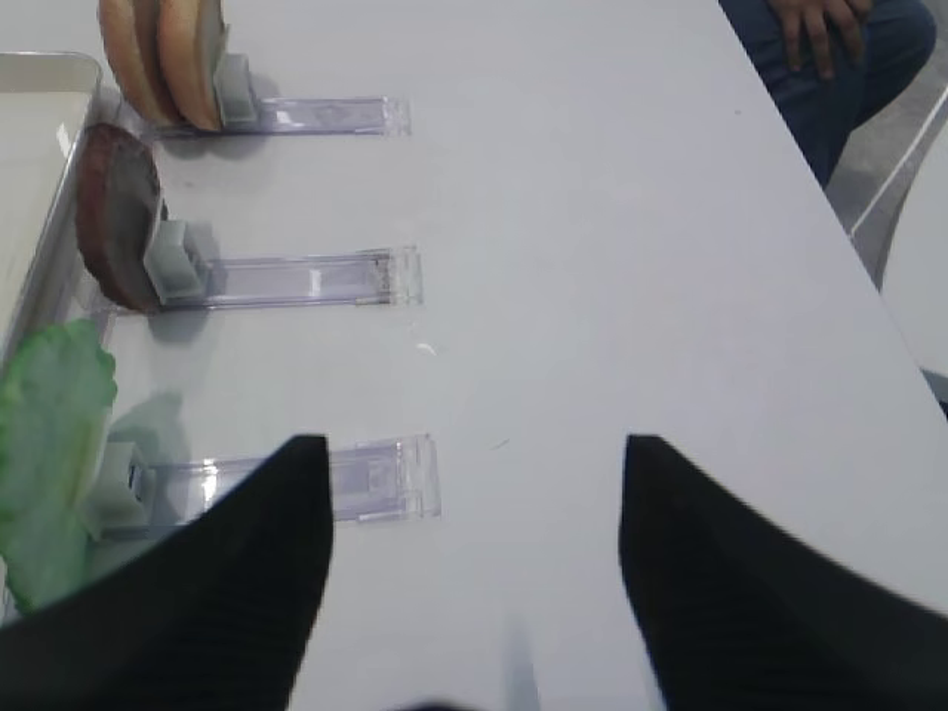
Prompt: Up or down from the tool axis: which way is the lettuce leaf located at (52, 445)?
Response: down

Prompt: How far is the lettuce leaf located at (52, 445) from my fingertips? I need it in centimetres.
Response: roughly 21.0 centimeters

